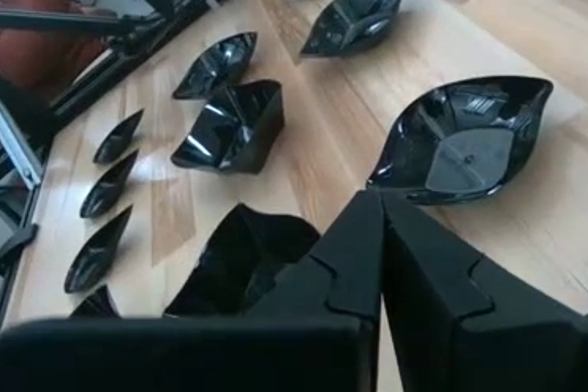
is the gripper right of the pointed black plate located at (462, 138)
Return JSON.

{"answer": false}

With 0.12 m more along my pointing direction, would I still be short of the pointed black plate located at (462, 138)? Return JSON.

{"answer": true}

